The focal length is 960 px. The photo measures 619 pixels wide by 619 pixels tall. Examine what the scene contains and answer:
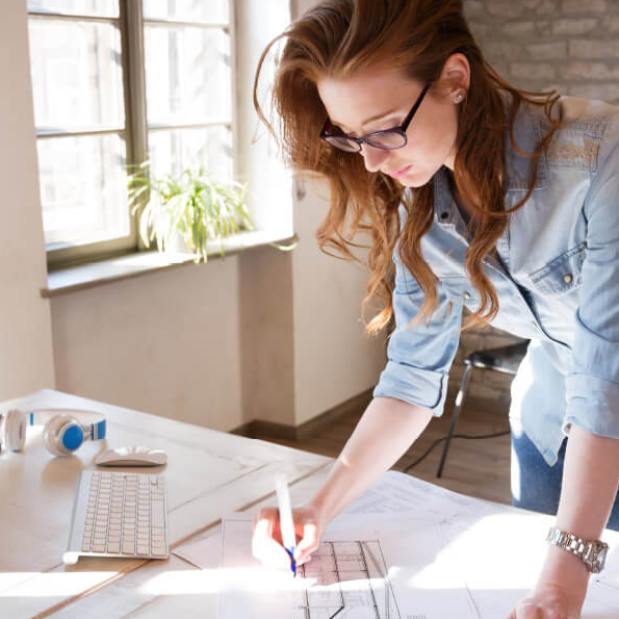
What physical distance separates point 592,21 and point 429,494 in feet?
9.89

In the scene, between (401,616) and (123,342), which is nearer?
(401,616)

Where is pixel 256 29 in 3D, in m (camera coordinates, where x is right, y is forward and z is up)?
(-0.20, 3.62, 1.05)

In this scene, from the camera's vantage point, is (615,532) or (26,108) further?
(26,108)

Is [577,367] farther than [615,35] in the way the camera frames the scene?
No

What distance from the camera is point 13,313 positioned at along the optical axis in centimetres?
268

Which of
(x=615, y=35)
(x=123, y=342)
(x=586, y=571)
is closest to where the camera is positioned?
(x=586, y=571)

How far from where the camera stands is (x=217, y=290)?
144 inches

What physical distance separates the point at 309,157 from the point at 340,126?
119 mm

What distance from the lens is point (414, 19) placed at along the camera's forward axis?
3.65 ft

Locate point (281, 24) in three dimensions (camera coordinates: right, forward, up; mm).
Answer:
(-104, 3568, 1053)

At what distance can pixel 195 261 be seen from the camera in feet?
10.8

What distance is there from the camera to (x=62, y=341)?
300 cm

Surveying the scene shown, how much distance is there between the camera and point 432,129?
1189 millimetres

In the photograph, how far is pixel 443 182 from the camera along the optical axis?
52.3 inches

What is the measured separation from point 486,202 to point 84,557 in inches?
27.4

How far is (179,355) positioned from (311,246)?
2.35 ft

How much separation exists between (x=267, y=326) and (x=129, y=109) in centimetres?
102

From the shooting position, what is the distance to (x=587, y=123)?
1.20m

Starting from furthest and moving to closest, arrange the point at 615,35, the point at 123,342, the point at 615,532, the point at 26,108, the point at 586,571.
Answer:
the point at 615,35 → the point at 123,342 → the point at 26,108 → the point at 615,532 → the point at 586,571

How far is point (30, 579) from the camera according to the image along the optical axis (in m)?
1.17

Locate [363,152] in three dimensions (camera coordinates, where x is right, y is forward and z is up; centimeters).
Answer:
(7, 120, 20)
